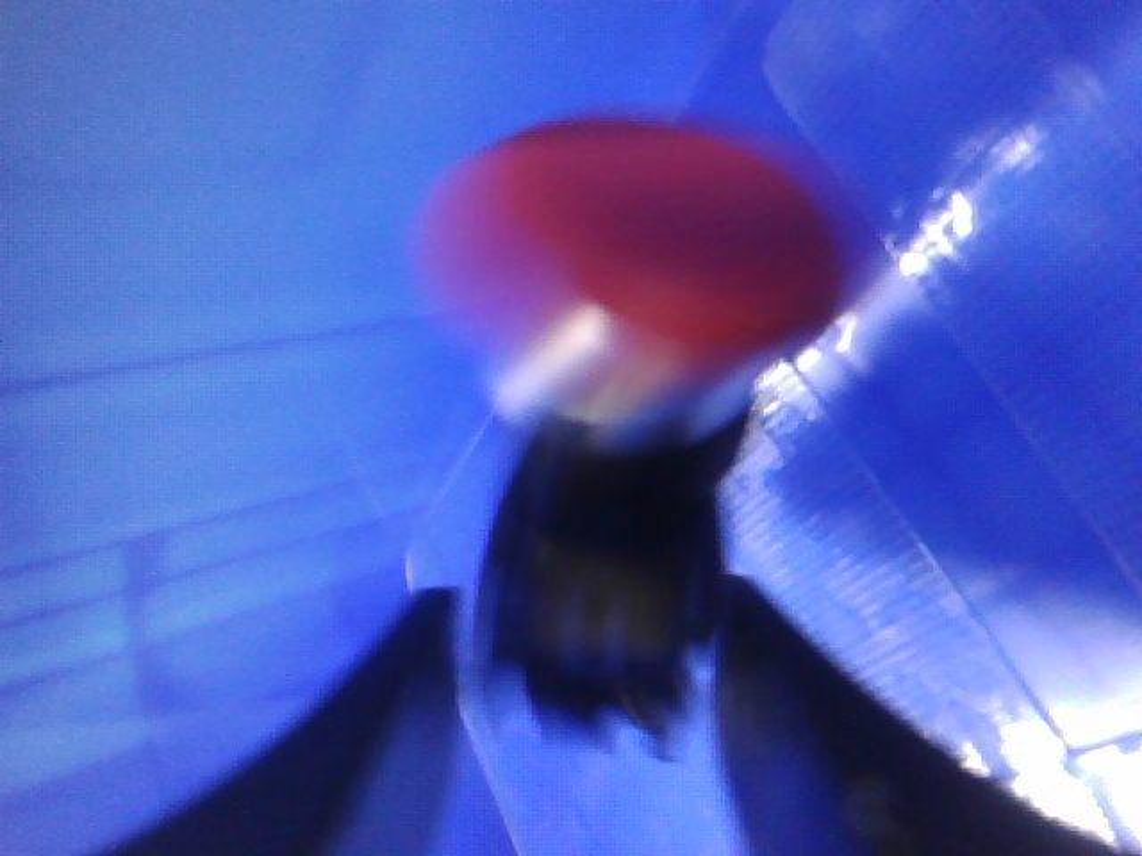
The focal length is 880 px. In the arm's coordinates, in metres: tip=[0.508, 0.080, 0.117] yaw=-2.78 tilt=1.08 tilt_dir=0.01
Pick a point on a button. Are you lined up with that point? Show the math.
Button: pixel (627, 357)
Where the gripper would land if lowered straight down: (588, 648)
Offset right in the picture ≈ 0.008 m
Offset up in the picture ≈ 0.039 m
Picture right, in the arm's axes = (cos(yaw), sin(yaw)) = (cos(-2.78), sin(-2.78)) = (-0.935, -0.354)
Picture up, in the arm's axes = (-sin(yaw), cos(yaw)) = (0.354, -0.935)
Move = offset right × picture right + offset up × picture up = 0.008 × (-0.935, -0.354) + 0.039 × (0.354, -0.935) = (0.006, -0.039) m
New position = tip + move = (0.508, 0.080) + (0.006, -0.039) = (0.514, 0.041) m
Distance to move = √(0.006² + (-0.039)²) = 0.039 m
Lined up (within 0.02 m)? 0.039 ≥ 0.02, so no
